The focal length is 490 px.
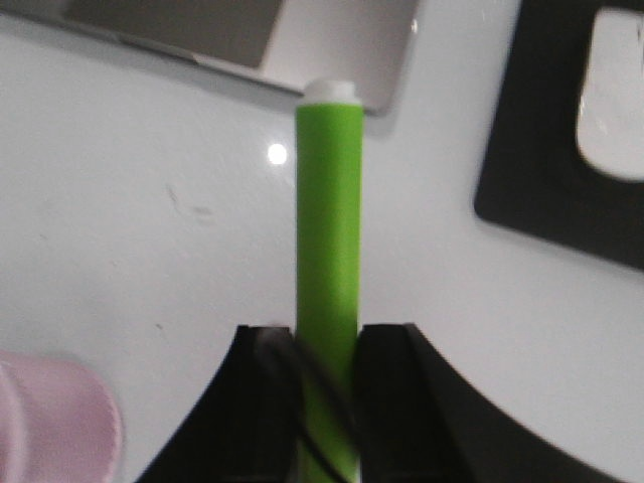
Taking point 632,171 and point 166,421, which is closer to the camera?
point 166,421

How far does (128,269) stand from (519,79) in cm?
26.7

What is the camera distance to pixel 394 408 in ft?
0.285

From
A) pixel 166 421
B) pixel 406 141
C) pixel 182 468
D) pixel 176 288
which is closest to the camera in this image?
pixel 182 468

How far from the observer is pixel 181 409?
0.260 m

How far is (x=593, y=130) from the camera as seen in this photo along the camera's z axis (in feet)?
0.948

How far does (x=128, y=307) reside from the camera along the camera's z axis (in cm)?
27.6

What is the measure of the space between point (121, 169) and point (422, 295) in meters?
0.194

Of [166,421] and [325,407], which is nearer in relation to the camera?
[325,407]

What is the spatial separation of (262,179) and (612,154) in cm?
20.3

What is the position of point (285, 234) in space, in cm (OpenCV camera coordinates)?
(-2.0, 0.3, 28.9)

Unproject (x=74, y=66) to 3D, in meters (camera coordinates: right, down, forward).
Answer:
(-0.158, -0.106, 0.324)

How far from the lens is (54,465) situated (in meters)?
0.204

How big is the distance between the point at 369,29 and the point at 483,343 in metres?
0.206

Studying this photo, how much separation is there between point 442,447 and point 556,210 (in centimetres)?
25.0

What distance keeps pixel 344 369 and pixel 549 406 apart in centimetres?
20.1

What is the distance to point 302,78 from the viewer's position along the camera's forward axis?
1.026ft

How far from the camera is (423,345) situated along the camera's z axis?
100 mm

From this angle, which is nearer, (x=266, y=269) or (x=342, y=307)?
(x=342, y=307)

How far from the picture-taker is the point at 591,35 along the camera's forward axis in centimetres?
31.0

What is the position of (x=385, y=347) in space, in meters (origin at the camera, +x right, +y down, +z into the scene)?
(0.014, 0.025, 0.104)

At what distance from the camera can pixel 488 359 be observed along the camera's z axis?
0.266m

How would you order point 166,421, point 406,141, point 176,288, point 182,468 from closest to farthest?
point 182,468 → point 166,421 → point 176,288 → point 406,141
